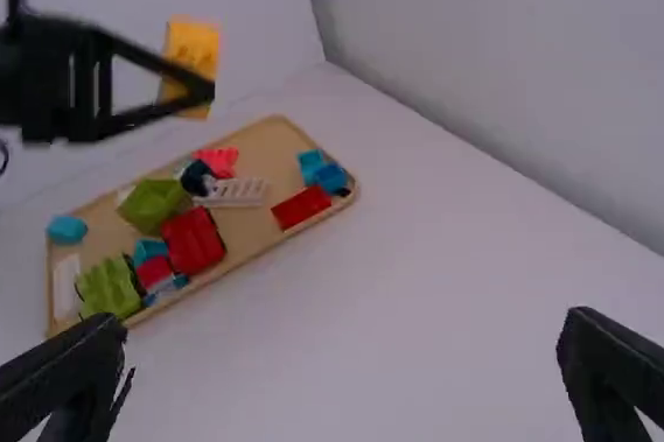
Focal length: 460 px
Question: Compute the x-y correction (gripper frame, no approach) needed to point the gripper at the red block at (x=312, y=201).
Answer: Aligning the claw with the red block at (x=312, y=201) in the end effector's frame takes 1.4 inches left and 7.8 inches down.

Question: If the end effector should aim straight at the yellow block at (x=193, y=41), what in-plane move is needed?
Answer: The offset is 3.5 inches left and 0.9 inches up.

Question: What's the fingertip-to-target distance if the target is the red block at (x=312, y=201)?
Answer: I'd put it at 17.7 inches.

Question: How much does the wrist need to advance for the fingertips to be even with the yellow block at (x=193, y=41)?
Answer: Estimated 8.2 inches.

